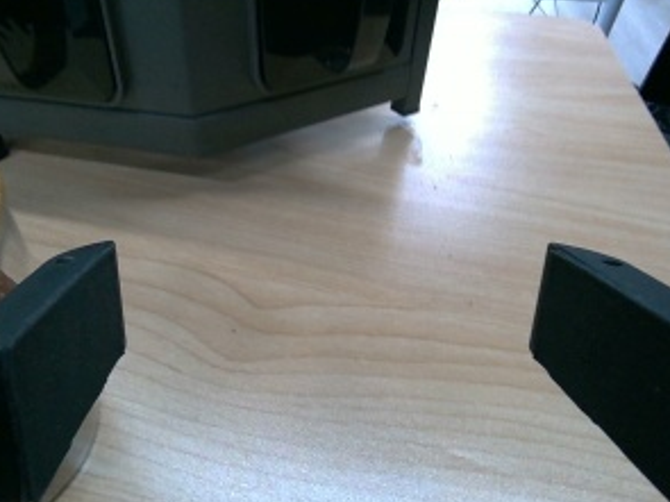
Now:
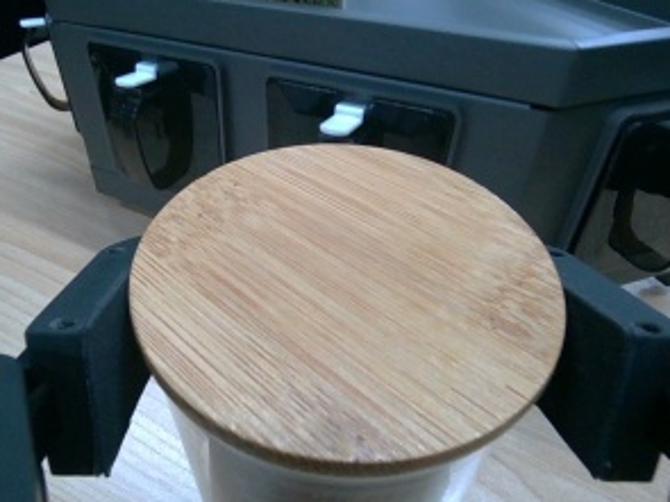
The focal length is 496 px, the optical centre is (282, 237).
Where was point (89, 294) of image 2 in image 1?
on the gripper
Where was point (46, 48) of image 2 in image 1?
out of view
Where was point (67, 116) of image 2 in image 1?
out of view
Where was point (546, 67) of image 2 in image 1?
out of view
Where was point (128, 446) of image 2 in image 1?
out of view
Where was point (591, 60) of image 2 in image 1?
out of view
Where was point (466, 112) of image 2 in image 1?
out of view
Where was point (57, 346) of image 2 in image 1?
on the gripper
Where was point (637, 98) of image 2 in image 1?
out of view
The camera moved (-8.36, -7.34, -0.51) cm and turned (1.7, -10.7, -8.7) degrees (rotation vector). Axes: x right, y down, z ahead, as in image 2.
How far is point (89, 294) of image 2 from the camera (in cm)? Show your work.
Match in image 1: it moves with the camera, so can't triangulate
Depth ~ 7.2 cm
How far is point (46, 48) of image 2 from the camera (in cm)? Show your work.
Match in image 1: out of view, so can't triangulate
Depth ~ 58.9 cm
